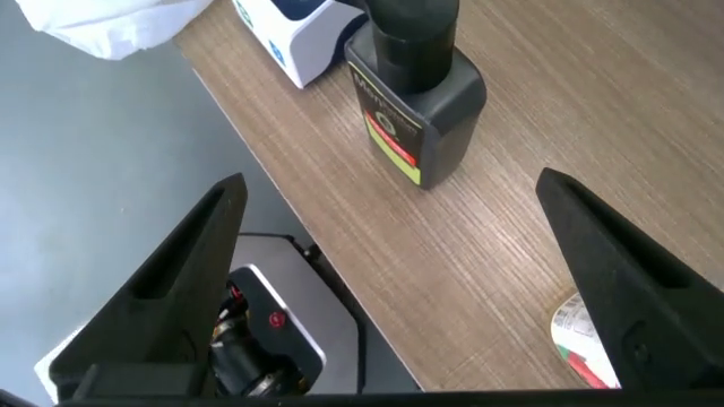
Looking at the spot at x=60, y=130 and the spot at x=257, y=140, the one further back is the spot at x=60, y=130.
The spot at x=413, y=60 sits 135mm from the camera.
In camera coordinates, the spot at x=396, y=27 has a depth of 126mm.
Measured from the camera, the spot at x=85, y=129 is 1198mm away.
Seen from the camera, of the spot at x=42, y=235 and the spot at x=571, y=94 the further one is the spot at x=42, y=235.
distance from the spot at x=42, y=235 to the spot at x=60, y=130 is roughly 349mm
